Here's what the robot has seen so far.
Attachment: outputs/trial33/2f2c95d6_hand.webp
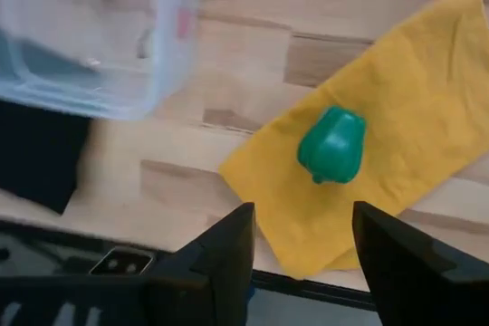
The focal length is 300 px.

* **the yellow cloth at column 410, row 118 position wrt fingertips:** Right: 9 cm, up: 1 cm, forward: 13 cm.
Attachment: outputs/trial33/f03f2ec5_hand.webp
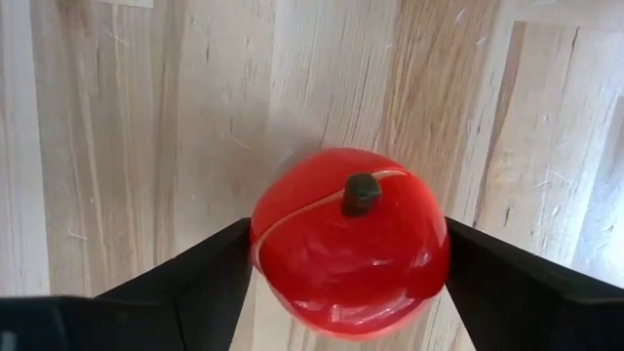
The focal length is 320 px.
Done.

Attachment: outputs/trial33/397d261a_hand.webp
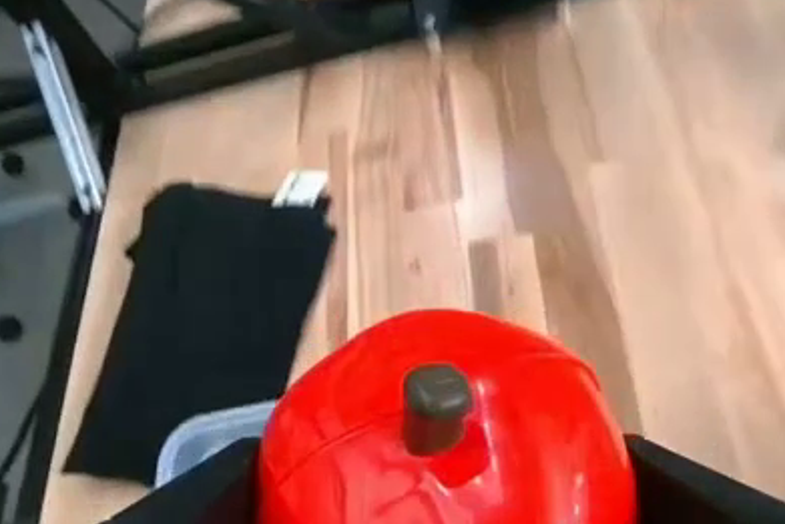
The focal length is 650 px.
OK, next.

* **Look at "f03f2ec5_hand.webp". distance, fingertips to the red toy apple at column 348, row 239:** 3 cm.
